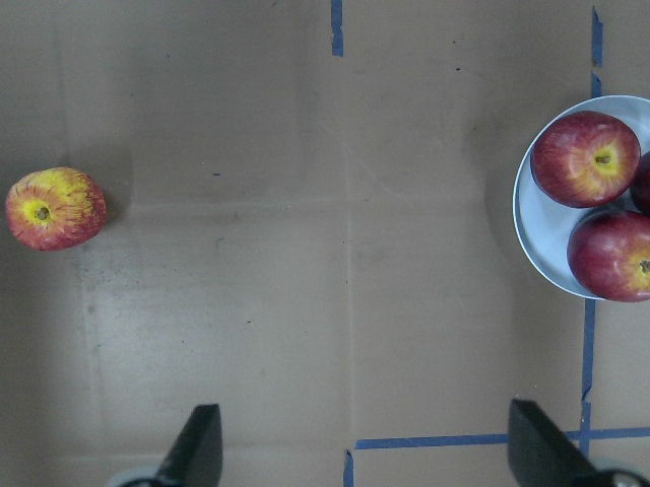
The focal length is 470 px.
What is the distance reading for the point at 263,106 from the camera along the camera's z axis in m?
0.42

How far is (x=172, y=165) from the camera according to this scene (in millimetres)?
429

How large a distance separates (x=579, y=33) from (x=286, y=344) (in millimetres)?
393

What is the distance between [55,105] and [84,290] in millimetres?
171

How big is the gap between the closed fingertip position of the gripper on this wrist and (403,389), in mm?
316

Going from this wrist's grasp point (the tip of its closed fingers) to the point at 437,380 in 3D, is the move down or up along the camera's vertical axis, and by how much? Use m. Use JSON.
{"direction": "down", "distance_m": 0.077}

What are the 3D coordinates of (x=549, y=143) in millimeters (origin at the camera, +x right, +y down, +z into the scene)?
(177, -78, 379)

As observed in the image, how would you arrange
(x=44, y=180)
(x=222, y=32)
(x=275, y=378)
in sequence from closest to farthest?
1. (x=44, y=180)
2. (x=222, y=32)
3. (x=275, y=378)

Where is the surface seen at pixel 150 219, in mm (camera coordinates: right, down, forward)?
(-167, -19, 434)

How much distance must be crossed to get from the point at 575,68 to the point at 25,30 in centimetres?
49.4

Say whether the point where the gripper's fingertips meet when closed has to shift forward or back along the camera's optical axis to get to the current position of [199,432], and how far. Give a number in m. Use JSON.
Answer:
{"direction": "back", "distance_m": 0.035}

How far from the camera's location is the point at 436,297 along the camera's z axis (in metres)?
0.45

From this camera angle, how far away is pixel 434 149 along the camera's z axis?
0.43 m

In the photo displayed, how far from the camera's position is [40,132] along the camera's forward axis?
42.3 cm

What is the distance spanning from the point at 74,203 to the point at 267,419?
26.4 centimetres

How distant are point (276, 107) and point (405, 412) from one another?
1.039 feet

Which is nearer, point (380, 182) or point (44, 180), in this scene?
point (44, 180)

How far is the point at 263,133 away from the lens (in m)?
0.43

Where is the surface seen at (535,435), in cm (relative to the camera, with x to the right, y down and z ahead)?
(5.5, 5.3, 12.6)

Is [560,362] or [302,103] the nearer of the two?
[302,103]

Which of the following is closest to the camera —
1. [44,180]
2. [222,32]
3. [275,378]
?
[44,180]

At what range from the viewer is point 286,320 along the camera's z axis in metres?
0.45

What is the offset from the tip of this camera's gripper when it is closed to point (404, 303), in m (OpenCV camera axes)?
(0.059, 0.001, 0.288)

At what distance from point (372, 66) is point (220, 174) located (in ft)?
0.55

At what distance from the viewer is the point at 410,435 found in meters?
0.46

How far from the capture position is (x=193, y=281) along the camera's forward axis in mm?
441
